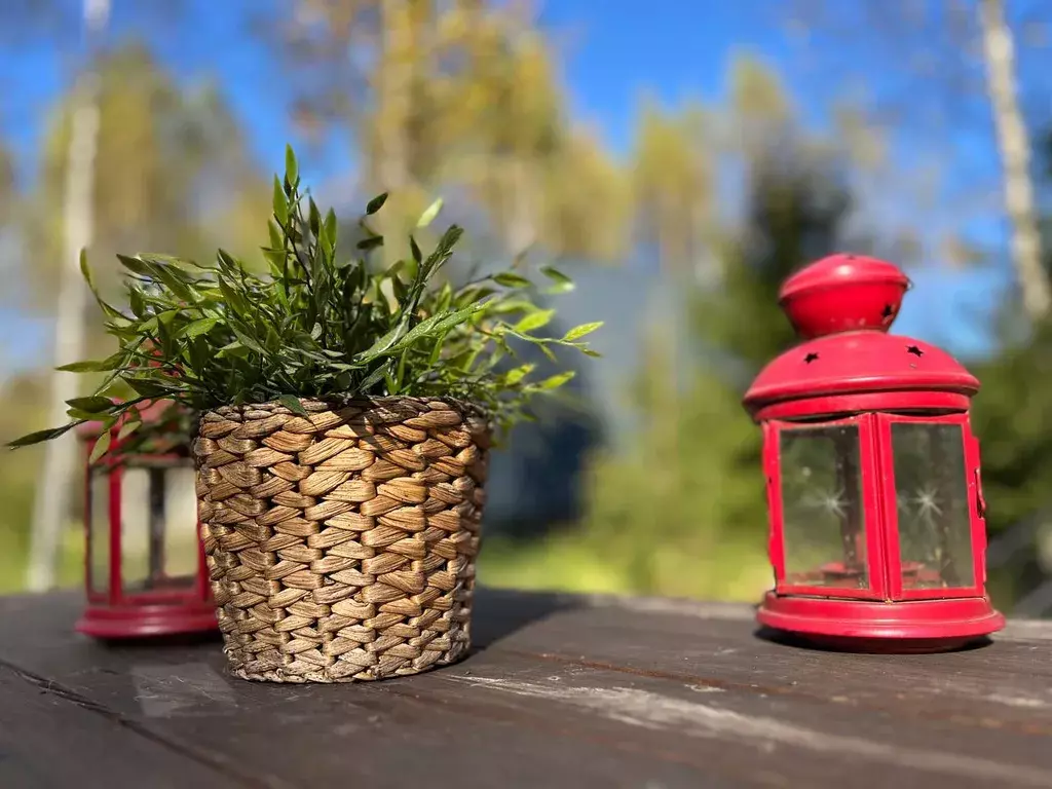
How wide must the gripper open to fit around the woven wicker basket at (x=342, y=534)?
About 15.6 cm

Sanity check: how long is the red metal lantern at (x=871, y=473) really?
About 20.5 cm

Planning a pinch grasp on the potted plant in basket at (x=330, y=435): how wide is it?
About 27.1 cm

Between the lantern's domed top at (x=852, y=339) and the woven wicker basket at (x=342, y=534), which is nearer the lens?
The woven wicker basket

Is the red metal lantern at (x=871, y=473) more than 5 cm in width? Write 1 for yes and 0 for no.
1

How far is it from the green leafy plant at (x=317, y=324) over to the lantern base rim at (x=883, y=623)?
About 30.8 cm

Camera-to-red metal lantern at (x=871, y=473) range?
About 67.0 cm

